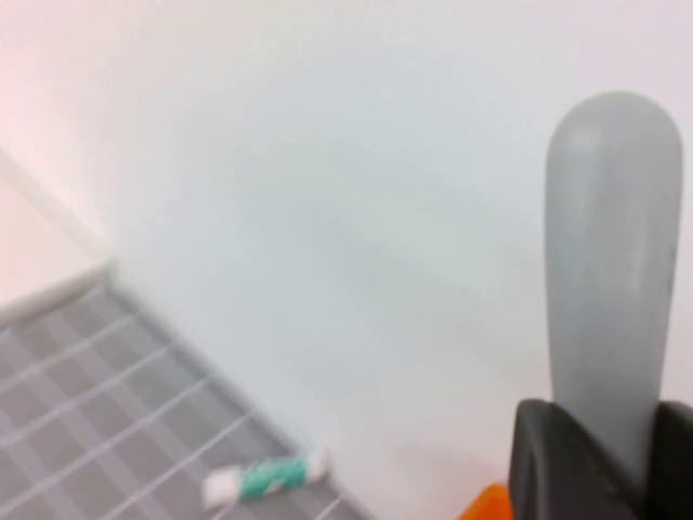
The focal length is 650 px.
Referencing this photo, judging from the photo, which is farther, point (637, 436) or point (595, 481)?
point (637, 436)

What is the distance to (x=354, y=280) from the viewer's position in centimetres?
42.7

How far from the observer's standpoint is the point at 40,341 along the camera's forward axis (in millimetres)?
564

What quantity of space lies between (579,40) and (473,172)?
0.269 ft

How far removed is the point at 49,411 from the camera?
1.677 feet

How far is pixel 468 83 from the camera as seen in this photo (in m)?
0.31

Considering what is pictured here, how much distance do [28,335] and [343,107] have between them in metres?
0.36

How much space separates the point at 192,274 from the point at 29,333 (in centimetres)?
14.9

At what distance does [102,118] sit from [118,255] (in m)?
0.15

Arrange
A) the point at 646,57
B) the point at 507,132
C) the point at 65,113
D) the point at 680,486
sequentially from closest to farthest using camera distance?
the point at 680,486, the point at 646,57, the point at 507,132, the point at 65,113

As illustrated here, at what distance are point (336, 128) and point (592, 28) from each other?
0.16 meters

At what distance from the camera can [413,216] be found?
0.37m

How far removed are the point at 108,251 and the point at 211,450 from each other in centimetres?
25.2

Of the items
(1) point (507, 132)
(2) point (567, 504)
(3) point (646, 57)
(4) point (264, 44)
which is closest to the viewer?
(2) point (567, 504)

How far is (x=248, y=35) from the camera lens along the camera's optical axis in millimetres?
396

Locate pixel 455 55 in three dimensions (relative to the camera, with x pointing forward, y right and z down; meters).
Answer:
(0.310, 0.052, -0.103)

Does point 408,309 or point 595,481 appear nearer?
point 595,481

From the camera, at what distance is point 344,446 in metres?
0.51

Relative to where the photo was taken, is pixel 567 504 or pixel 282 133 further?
pixel 282 133

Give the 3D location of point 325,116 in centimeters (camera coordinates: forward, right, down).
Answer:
(38.3, -1.2, -9.2)

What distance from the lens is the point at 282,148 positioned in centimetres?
41.9

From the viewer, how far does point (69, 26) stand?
1.695 ft

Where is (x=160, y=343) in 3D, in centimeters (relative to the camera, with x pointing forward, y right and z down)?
(57.5, -16.1, 6.1)
